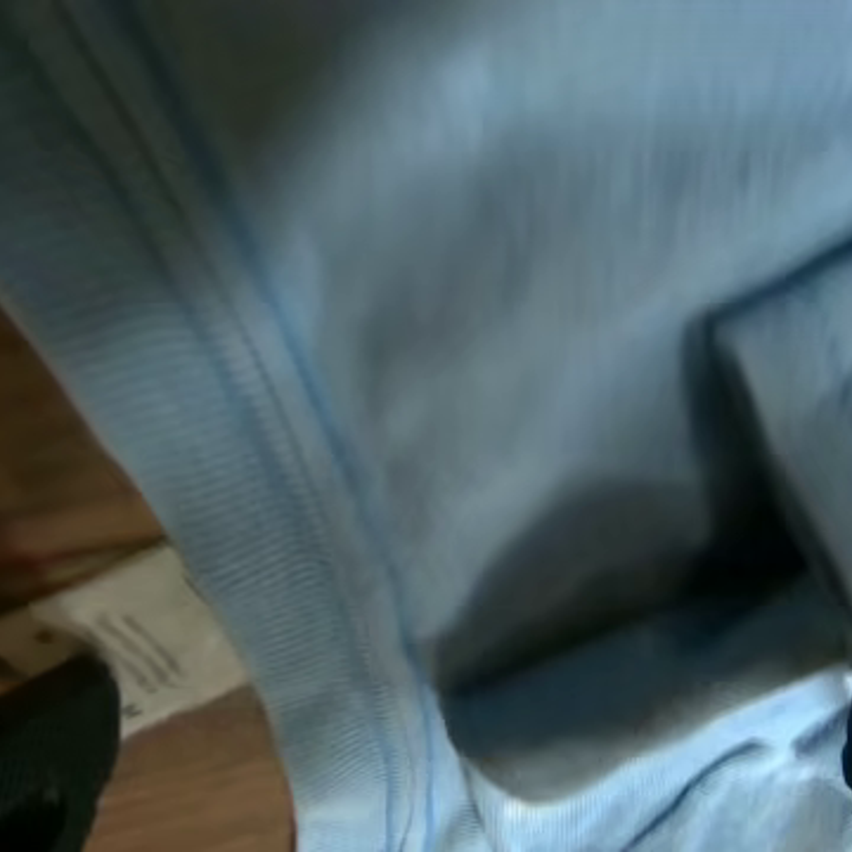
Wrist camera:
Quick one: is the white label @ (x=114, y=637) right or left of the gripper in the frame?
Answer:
left
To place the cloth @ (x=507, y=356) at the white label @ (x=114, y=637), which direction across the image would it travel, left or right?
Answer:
left
